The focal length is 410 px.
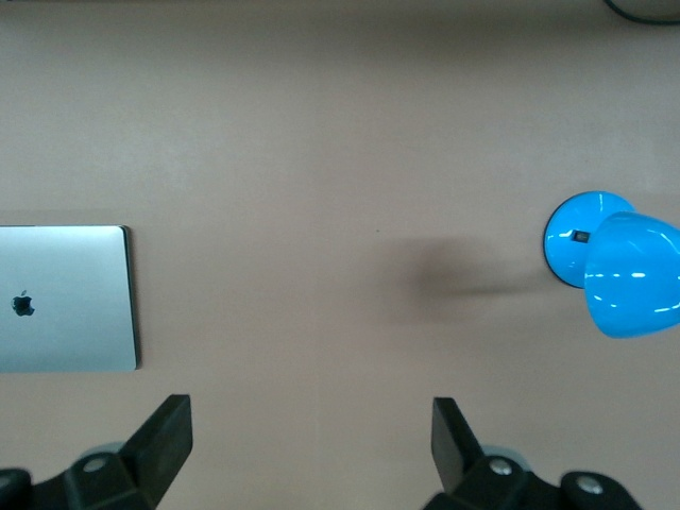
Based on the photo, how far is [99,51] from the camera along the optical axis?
54.4 cm

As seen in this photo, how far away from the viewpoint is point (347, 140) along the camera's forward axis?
0.567 m

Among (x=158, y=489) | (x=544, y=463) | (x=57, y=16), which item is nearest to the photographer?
(x=158, y=489)

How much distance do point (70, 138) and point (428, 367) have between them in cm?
60.1

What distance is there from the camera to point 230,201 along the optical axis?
574 mm

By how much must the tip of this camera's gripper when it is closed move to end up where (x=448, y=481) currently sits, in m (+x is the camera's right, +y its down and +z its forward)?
(0.044, 0.011, -0.036)

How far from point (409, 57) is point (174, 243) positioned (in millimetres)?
414

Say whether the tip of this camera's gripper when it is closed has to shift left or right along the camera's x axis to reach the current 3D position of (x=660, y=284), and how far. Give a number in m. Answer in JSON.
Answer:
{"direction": "right", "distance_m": 0.272}

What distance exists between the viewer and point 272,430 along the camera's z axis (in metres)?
0.621

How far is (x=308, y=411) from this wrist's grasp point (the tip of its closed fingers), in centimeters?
48.8

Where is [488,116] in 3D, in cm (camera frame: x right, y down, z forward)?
(20.2, -19.5, 56.7)

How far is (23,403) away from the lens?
60.6cm

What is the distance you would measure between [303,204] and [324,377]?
0.843 ft

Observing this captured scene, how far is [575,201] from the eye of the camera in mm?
582

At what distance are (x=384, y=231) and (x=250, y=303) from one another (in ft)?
0.717

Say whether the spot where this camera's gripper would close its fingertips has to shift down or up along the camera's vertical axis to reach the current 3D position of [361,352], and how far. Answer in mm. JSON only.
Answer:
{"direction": "down", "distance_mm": 81}

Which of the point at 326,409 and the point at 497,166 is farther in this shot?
the point at 326,409

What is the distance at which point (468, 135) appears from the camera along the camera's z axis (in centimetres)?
57.0

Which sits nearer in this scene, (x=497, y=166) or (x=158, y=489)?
(x=158, y=489)

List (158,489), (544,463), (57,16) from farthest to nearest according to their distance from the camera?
(544,463) > (57,16) > (158,489)

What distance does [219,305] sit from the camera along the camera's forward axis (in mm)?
593

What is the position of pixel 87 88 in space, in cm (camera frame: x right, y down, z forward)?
(-34.4, -22.7, 55.0)

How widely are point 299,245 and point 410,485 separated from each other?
1.352 ft

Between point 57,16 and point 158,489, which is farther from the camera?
point 57,16

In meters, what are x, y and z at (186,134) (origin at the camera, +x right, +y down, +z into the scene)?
(-0.214, -0.168, 0.561)

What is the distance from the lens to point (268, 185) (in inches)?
22.54

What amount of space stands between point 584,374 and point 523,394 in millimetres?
99
